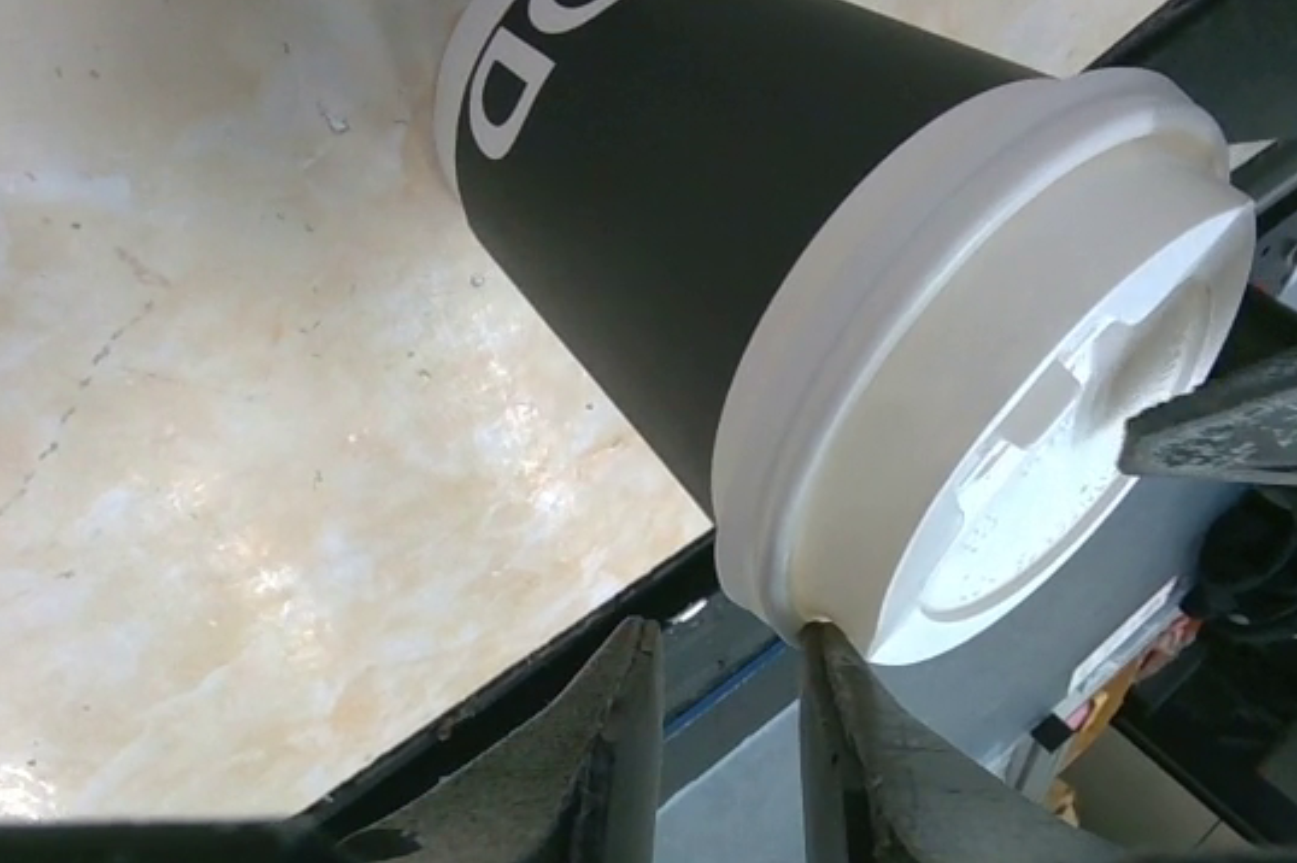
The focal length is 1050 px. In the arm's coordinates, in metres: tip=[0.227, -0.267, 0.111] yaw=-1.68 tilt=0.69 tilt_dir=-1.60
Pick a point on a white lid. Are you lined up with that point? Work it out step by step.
White lid: pixel (1011, 295)
Going straight down, the gripper lands at: (393, 309)
Error right in the image ≈ 0.026 m
Error up in the image ≈ 0.056 m
Image right, in the arm's axes = (cos(yaw), sin(yaw)) = (cos(-1.68), sin(-1.68)) = (-0.109, -0.994)
Image up, in the arm's axes = (-sin(yaw), cos(yaw)) = (0.994, -0.109)
Move = error right * image right + error up * image up = 0.026 * (-0.109, -0.994) + 0.056 * (0.994, -0.109) = (0.053, -0.032) m
Target = tip + move = (0.227, -0.267) + (0.053, -0.032) = (0.280, -0.299) m
Length of the move = sqrt(0.053^2 + (-0.032)^2) = 0.062 m
Lined up (within 0.02 m)? 0.062 >= 0.02, so no
